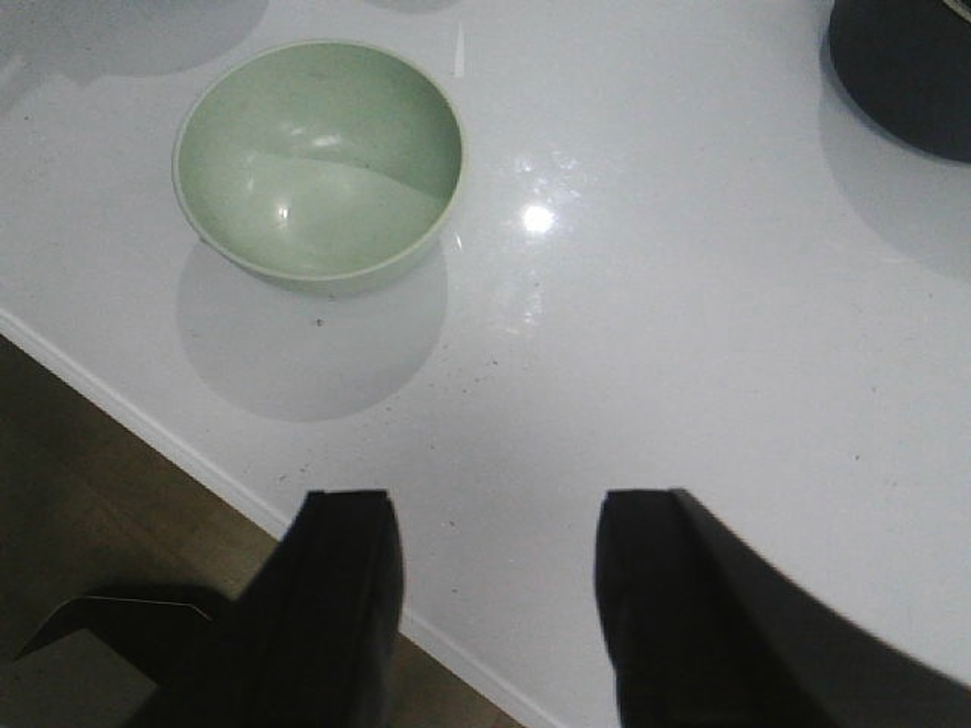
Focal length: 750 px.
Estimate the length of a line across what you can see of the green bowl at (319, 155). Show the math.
Actual size ≈ 13.0 cm
Edges: (177, 142), (457, 183)
Size in pixels = √((457 − 177)² + (183 − 142)²) = 283 px
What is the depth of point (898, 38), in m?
0.398
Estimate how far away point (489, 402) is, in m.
0.367
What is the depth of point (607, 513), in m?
0.108
